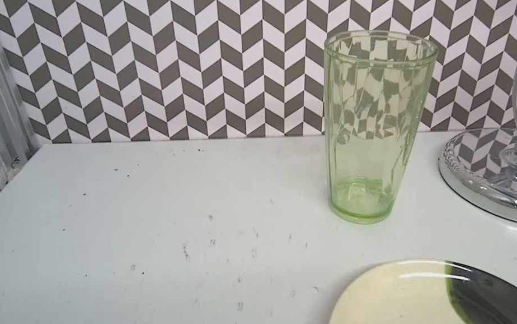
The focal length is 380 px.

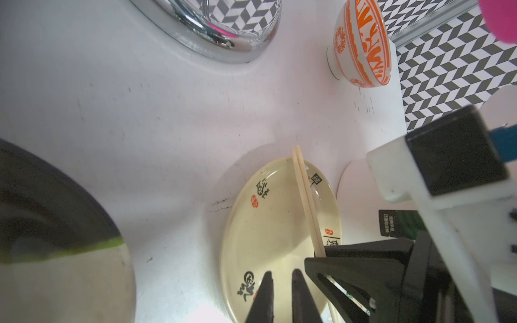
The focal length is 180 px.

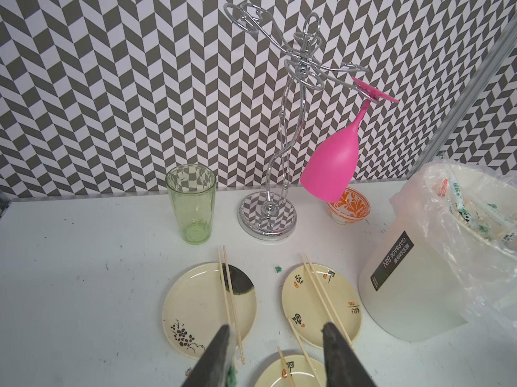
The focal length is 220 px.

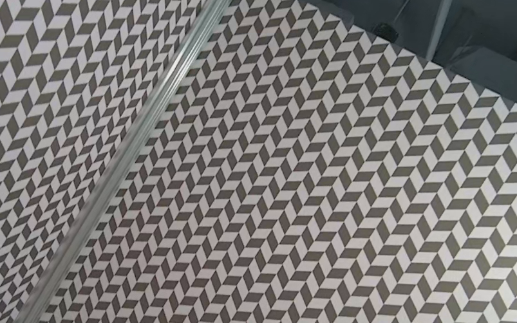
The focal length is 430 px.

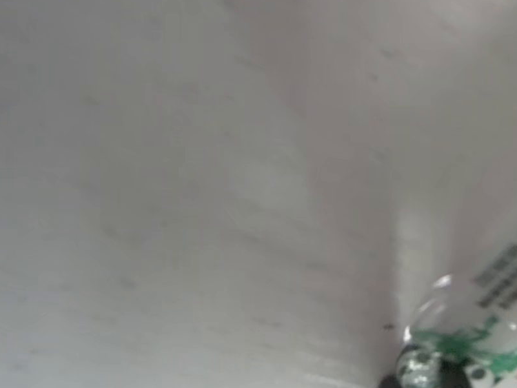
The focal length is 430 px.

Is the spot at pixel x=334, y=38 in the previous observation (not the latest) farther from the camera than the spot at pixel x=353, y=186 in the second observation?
Yes
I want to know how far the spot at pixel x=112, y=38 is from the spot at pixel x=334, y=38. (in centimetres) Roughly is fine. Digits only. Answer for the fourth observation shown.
38
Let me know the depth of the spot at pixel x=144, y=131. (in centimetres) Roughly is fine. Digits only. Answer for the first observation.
50
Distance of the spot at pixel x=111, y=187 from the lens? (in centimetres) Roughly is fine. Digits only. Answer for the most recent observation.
7
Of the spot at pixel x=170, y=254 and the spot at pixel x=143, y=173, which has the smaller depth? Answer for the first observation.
spot at pixel x=170, y=254
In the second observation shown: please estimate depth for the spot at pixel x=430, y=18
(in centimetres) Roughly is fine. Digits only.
44
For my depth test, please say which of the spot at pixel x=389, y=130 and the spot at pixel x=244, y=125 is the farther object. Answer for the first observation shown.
spot at pixel x=244, y=125
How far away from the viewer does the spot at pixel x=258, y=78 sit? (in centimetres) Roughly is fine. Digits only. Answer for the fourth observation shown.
82
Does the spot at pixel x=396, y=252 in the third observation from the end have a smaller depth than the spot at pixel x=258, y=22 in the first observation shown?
Yes
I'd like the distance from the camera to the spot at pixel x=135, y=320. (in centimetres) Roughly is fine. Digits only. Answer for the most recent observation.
9
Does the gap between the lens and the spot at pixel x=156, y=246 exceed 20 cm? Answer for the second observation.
No
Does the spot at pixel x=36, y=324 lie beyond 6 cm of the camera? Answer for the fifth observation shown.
Yes
